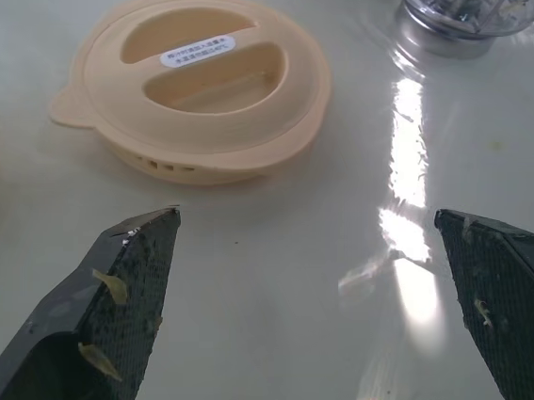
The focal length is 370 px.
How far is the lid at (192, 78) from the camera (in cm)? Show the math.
Physical span: about 12.8 cm
Edges: (84, 41), (320, 123)
Span in the image = sqrt((320 - 84)^2 + (123 - 41)^2) = 250 px
Depth = focal length * physical span / span in the image = 370 * 12.8 / 250 = 18.9 cm
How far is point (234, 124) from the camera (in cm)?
17.0
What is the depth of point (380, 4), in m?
0.294
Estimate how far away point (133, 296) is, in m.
0.070
